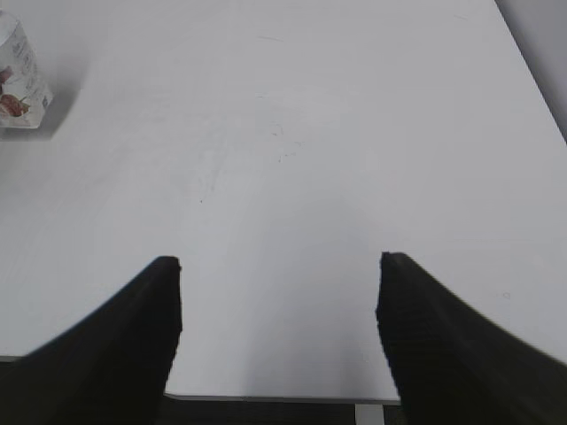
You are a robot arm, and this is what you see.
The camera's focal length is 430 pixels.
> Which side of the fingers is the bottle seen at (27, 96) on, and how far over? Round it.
23 cm to the left
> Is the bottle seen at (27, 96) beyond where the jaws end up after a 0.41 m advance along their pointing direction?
no
